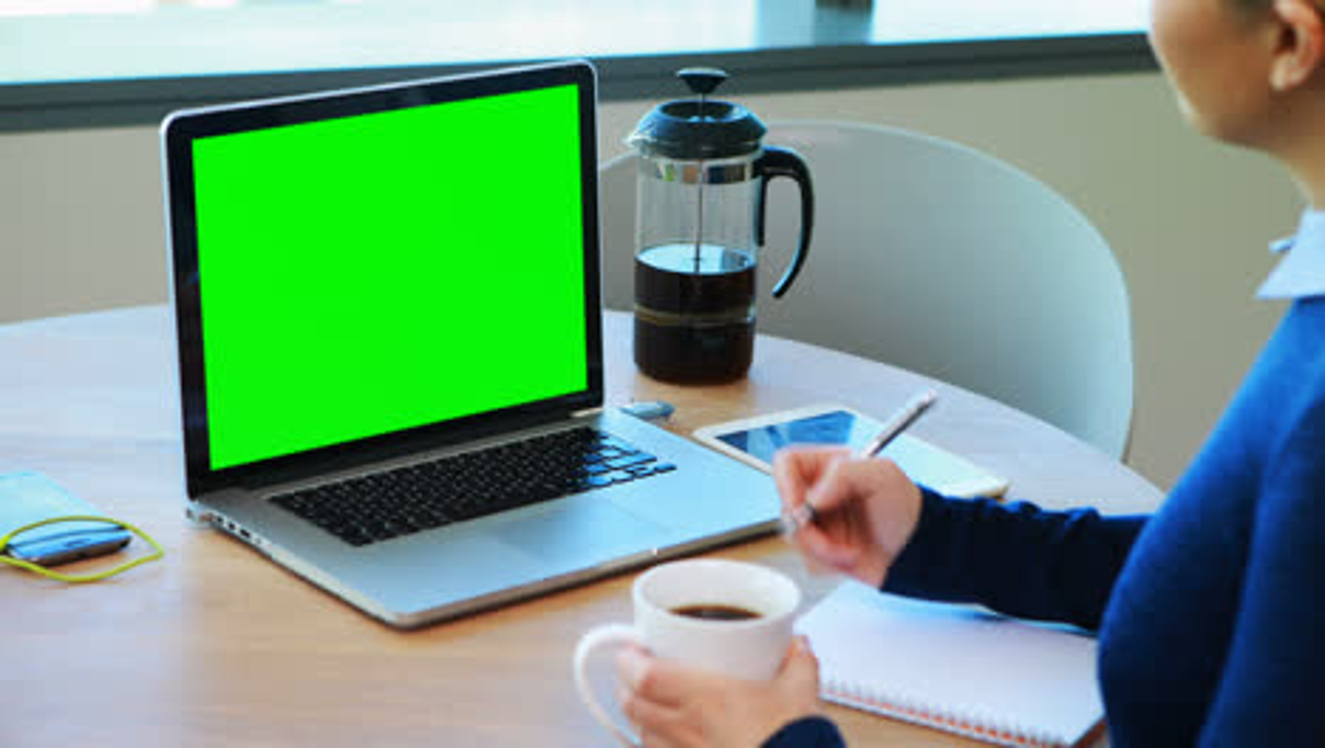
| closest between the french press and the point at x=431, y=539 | the point at x=431, y=539 |
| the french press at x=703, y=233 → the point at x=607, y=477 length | 0.32 m |
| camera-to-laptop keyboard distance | 1.65 m |
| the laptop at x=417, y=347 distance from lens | 1.70 m |
